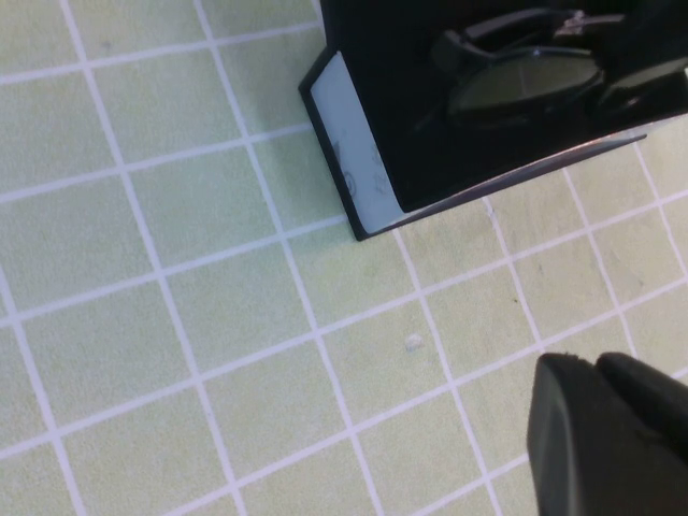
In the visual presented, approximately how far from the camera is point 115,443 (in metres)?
0.22

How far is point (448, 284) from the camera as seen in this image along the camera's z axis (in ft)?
0.88

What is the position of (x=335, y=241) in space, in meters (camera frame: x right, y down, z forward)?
(-0.002, -0.011, 0.256)

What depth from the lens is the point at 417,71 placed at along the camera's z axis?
9.22 inches

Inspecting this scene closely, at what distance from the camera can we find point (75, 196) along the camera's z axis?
0.23m

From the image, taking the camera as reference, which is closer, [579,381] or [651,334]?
[579,381]

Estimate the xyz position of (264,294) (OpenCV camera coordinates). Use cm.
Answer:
(-2.8, 1.0, 24.2)

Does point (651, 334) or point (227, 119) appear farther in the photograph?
point (651, 334)

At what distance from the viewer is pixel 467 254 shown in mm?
275

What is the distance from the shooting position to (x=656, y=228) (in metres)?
0.31

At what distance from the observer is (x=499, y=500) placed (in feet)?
0.85

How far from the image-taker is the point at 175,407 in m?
0.22

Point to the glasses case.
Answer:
[425,129]

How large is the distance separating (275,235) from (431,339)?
0.248 feet

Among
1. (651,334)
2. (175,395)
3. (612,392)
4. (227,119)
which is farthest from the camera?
(651,334)

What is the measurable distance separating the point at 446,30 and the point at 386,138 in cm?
4.9

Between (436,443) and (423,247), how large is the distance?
0.257 feet

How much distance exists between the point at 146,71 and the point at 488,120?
0.421 feet
